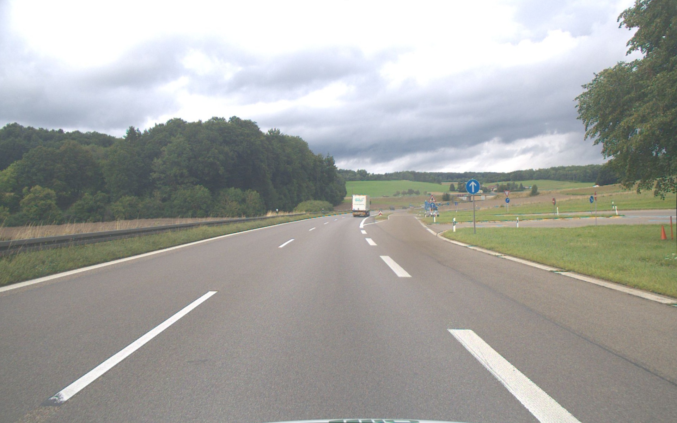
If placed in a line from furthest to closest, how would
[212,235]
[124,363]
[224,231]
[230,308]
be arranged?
[224,231] → [212,235] → [230,308] → [124,363]

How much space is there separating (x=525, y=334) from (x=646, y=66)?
62.1 ft

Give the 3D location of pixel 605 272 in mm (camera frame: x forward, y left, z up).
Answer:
(12841, -5910, -1390)

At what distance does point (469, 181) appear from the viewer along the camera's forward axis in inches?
1181

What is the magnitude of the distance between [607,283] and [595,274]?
152 centimetres

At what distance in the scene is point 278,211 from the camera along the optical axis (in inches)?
2311

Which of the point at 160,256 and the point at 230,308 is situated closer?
the point at 230,308

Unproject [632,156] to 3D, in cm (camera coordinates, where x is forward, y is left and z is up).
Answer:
(2180, -1105, 188)

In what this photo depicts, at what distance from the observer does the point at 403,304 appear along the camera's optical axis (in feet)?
30.6

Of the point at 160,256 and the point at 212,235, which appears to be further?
the point at 212,235

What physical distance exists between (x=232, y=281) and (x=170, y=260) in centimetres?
525

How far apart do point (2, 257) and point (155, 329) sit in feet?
23.6

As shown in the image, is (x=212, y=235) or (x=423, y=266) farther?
(x=212, y=235)

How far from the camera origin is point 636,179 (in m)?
25.2

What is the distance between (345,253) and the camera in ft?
63.8

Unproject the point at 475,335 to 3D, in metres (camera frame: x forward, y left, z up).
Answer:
(6.95, -1.61, -1.48)

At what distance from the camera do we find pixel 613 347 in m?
6.42

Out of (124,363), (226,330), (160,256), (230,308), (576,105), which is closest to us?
(124,363)

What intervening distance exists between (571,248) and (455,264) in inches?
225

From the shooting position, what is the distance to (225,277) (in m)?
12.3

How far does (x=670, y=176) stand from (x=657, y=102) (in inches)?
186

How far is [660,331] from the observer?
7.22 metres

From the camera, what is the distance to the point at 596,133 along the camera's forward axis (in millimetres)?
25104
